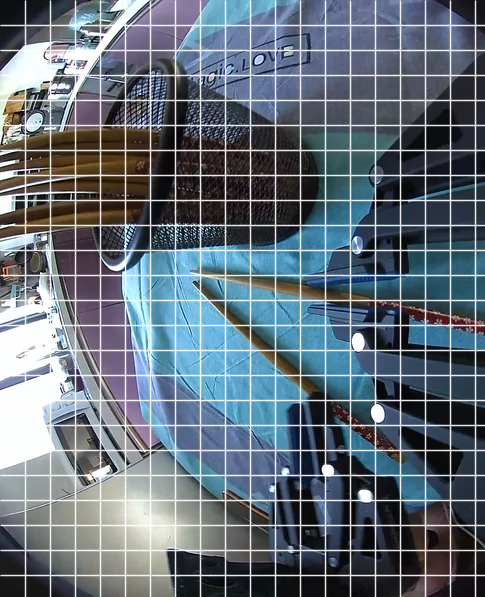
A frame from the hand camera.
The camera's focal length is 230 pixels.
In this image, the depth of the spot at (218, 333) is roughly 19.3 cm.
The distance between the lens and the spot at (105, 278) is 119.1 cm.
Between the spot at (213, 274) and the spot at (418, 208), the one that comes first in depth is the spot at (418, 208).
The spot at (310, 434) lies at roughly 10.3 cm from the camera.
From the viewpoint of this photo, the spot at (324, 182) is 11.5 cm away.
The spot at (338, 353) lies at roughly 13.3 cm from the camera.
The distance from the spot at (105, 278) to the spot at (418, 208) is 152.1 cm.
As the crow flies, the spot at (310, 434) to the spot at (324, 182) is 13.8 cm.
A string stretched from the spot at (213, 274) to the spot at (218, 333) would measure 5.2 cm.
